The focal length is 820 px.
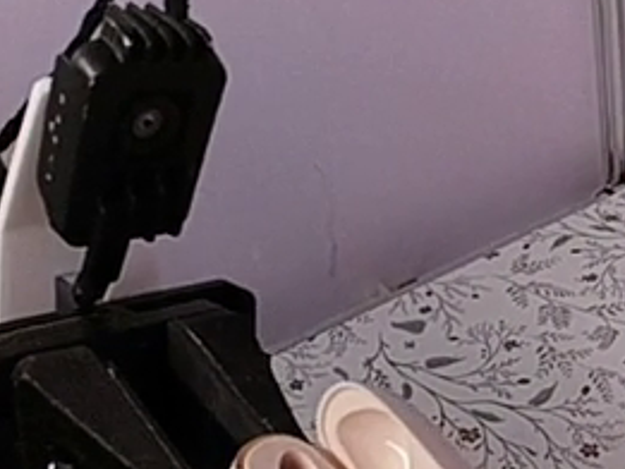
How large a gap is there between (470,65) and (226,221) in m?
0.282

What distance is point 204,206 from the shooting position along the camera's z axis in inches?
28.57

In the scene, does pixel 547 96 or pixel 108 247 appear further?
pixel 547 96

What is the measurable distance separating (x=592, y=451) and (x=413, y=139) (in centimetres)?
36.6

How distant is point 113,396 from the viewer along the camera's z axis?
17.8 centimetres

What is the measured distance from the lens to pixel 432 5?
2.435 ft

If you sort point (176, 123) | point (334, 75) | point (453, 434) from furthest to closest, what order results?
point (334, 75), point (453, 434), point (176, 123)

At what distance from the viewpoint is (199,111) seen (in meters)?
0.186

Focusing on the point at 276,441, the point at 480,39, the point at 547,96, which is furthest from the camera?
the point at 547,96

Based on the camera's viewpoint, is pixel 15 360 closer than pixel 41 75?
Yes

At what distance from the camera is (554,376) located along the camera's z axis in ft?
2.011

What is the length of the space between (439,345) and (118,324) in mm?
506

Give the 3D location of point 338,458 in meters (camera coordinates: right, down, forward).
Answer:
(0.005, 0.046, 0.163)

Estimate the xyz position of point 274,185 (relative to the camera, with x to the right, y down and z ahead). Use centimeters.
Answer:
(-3.5, -4.5, 74.6)

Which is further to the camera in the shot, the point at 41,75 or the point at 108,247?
the point at 41,75

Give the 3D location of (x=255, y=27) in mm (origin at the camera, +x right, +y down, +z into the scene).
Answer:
(-51, -175, 680)

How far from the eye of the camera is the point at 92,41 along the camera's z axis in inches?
6.60

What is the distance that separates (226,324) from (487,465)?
39.5 cm

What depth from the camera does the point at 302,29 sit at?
2.297 ft

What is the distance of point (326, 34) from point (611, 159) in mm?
393

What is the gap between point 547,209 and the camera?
0.896 m

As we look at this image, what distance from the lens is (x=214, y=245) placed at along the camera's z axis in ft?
2.437

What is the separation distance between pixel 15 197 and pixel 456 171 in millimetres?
670
